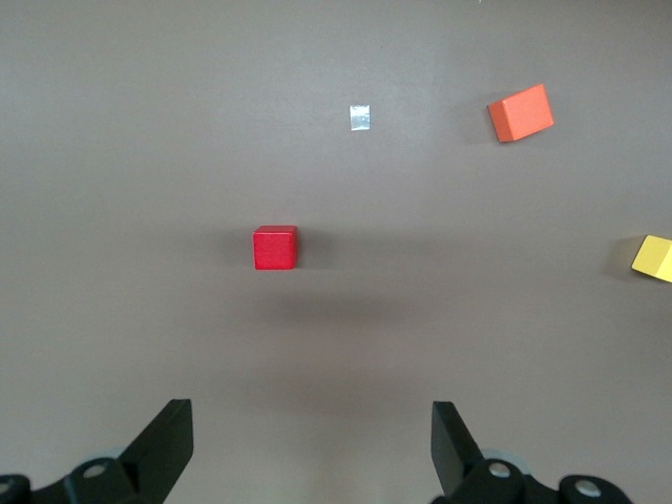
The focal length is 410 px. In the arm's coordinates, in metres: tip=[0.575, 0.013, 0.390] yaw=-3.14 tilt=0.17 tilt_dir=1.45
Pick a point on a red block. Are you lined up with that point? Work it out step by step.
Red block: at (274, 242)
Spot straight below the gripper: (337, 228)
Offset right in the picture ≈ -0.075 m
Offset up in the picture ≈ -0.005 m
Picture right, in the arm's axes = (cos(yaw), sin(yaw)) = (cos(-3.14), sin(-3.14)) = (-1.000, -0.002)
Picture up, in the arm's axes = (-sin(yaw), cos(yaw)) = (0.002, -1.000)
Move = offset right × picture right + offset up × picture up = -0.075 × (-1.000, -0.002) + (-0.005) × (0.002, -1.000) = (0.075, 0.005) m
Goal = tip + move = (0.575, 0.013) + (0.075, 0.005) = (0.650, 0.018) m
Distance to move = √(0.075² + 0.005²) = 0.075 m
Lined up (within 0.02 m)? 0.075 ≥ 0.02, so no
